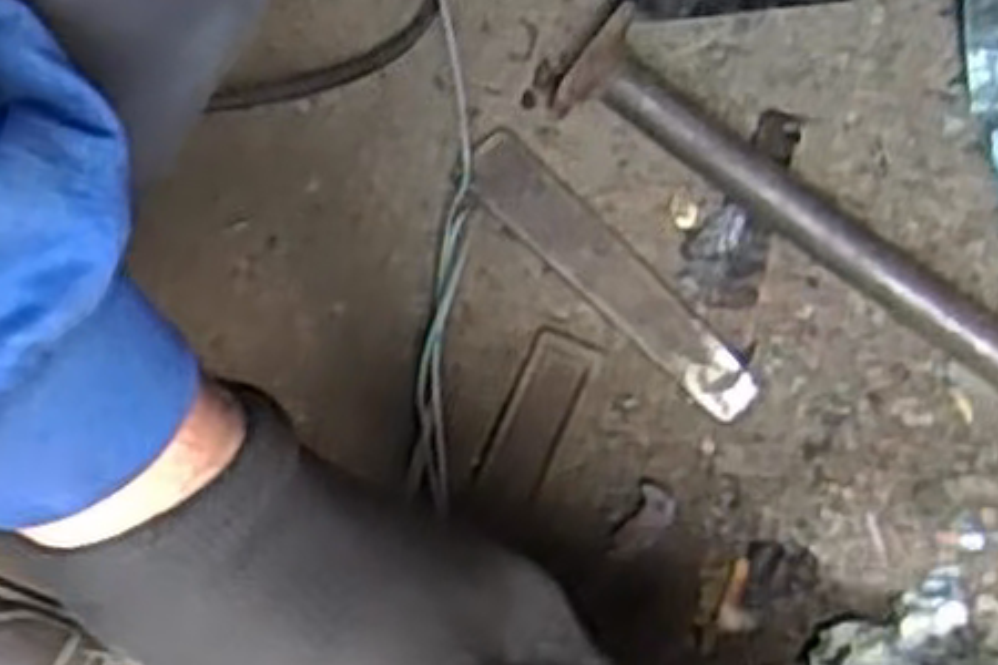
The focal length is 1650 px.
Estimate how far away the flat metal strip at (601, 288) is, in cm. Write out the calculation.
Opposite edges: (473, 149), (747, 411)
Physical size ≈ 15.0 cm
Apparent size = √((747 - 473)² + (411 - 149)²) = 379 px
Distance = focal length · physical size / apparent size = 1650 · 15.0 / 379 = 65.3 cm
